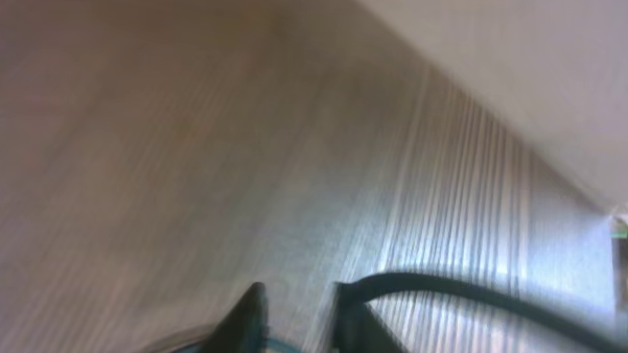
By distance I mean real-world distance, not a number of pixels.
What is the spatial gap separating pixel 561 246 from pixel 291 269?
0.909 ft

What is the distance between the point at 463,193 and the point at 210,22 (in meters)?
0.215

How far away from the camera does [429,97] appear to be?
0.273 meters

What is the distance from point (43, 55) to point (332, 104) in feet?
0.500

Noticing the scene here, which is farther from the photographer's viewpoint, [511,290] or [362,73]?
[511,290]

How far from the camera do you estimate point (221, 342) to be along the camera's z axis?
0.061 m

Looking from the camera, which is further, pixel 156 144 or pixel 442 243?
pixel 442 243

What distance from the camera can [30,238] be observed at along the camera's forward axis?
0.128 meters

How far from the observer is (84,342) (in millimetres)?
128

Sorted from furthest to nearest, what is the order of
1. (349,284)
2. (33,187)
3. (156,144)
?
1. (349,284)
2. (156,144)
3. (33,187)

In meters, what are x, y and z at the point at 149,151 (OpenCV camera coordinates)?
(-0.078, -0.012, 0.158)

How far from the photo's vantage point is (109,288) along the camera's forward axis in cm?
13.7

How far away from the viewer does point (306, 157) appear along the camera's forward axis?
0.201 meters

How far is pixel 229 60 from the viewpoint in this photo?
19.1cm

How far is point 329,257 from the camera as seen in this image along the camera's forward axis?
0.192 metres

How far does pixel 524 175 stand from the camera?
314mm

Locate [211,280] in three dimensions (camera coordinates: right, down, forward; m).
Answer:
(-0.048, 0.049, 0.158)

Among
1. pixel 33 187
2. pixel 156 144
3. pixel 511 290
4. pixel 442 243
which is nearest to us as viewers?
pixel 33 187

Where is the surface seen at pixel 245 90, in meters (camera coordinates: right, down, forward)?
(-0.039, -0.049, 0.191)

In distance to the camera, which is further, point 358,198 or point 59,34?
point 358,198

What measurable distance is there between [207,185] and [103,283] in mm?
61

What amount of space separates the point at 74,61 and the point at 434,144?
23.2 cm

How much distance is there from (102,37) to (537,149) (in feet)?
1.150
